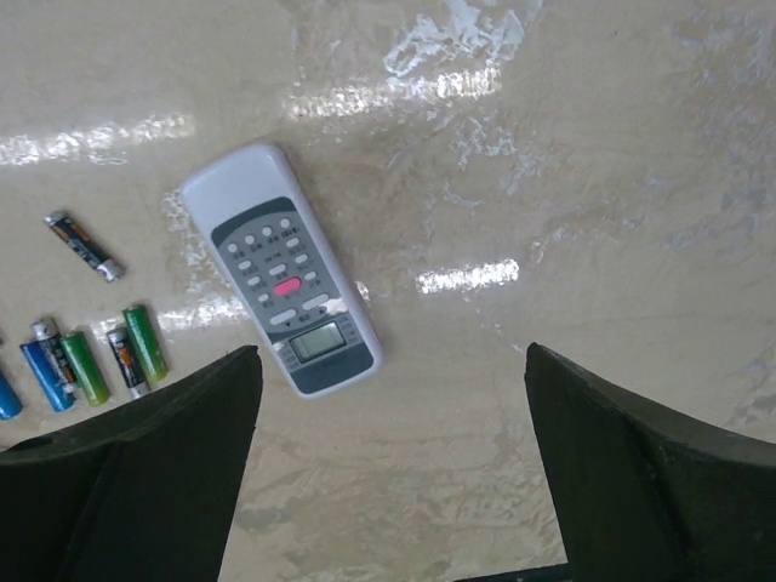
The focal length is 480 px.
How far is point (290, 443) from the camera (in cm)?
29.0
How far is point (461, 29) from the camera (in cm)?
22.4
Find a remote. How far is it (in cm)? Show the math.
Pixel: (246, 203)
Opposite edges: (223, 159), (342, 387)
Size in the image = √((342 − 223)² + (387 − 159)²) = 257 px
Real size ≈ 13.0 cm
Distance = focal length × real size / size in the image = 480 × 13.0 / 257 = 24.3 cm
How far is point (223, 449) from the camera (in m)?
0.114
